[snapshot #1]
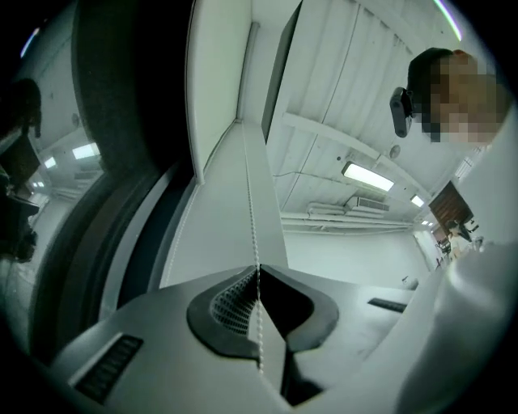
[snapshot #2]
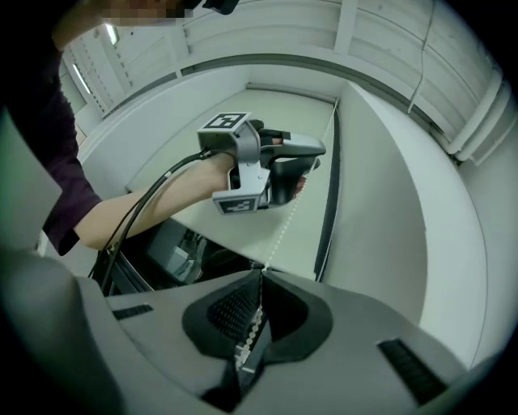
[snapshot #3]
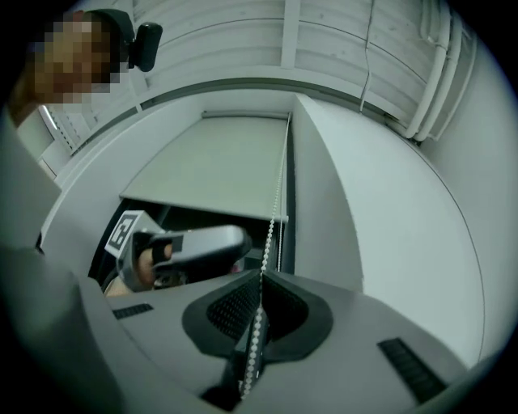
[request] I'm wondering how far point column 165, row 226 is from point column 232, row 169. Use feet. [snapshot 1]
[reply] about 0.9 ft
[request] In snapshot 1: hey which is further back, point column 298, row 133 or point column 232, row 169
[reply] point column 298, row 133
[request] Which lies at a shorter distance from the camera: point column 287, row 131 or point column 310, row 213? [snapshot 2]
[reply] point column 310, row 213
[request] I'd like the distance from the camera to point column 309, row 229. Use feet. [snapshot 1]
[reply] about 7.5 ft
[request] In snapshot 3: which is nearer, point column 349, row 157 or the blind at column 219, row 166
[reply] point column 349, row 157
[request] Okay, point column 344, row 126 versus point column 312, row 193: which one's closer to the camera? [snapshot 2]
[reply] point column 312, row 193
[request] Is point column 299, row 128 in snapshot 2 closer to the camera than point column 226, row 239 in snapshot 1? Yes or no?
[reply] no
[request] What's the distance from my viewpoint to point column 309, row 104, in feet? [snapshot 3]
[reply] about 1.5 ft
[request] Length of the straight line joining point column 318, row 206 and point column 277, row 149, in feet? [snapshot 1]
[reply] about 4.6 ft
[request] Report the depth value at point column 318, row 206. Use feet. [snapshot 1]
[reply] about 7.3 ft
